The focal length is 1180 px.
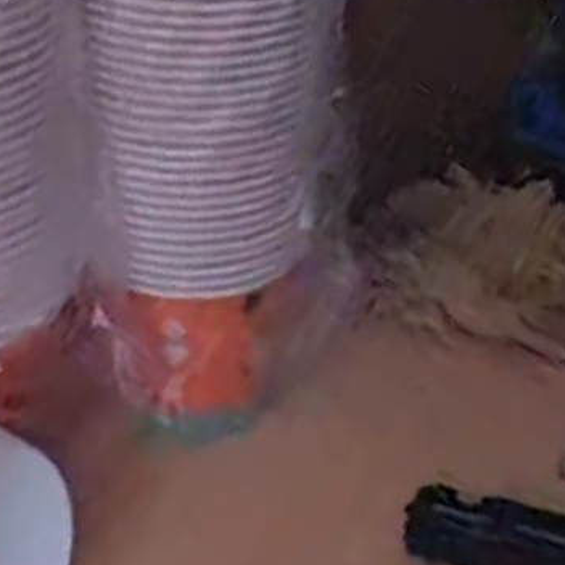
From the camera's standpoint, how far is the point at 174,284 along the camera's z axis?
691 millimetres

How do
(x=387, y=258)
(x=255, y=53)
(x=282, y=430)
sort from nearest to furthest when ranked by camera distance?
(x=255, y=53)
(x=282, y=430)
(x=387, y=258)

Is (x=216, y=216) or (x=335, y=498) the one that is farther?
(x=335, y=498)

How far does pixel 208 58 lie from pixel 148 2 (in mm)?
48

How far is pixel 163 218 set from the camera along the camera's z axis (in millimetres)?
670

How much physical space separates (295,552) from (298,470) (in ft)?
0.22

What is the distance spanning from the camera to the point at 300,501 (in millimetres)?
803

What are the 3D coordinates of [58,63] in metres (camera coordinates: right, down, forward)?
(-0.113, -0.111, 0.586)

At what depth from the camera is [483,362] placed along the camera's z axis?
33.03 inches

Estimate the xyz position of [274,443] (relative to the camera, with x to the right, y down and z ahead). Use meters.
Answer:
(-0.006, 0.104, 0.777)

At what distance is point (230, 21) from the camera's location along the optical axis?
629mm

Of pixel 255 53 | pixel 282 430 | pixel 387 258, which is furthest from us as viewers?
pixel 387 258

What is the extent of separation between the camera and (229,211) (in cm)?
69.1

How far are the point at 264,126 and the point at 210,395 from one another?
6.98 inches

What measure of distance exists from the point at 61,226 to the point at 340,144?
192 millimetres

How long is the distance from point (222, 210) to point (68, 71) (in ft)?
0.45

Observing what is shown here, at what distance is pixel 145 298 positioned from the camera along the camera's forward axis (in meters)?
0.68

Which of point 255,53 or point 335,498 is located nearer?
point 255,53

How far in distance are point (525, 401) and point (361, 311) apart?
0.444ft

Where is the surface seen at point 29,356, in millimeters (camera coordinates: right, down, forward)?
(-140, 41, 651)

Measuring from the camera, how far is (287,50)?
0.66m

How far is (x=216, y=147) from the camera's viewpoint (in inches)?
26.33
